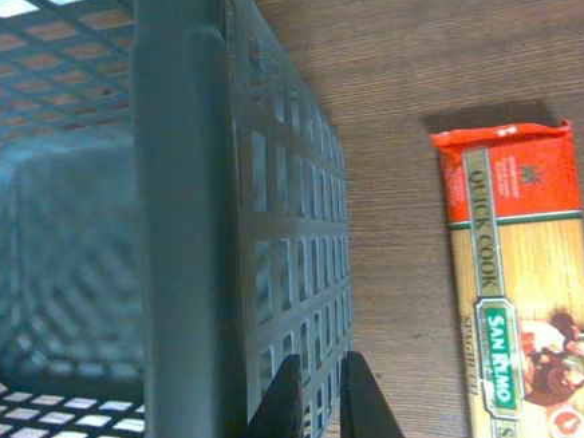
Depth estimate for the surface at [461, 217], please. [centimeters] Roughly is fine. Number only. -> 29
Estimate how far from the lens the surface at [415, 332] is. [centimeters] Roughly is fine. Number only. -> 33
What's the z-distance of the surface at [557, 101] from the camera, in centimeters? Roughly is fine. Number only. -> 29
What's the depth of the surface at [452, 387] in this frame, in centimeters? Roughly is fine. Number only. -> 32
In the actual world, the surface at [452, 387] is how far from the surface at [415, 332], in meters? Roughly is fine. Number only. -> 0.05
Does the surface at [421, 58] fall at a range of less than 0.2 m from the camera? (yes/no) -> no
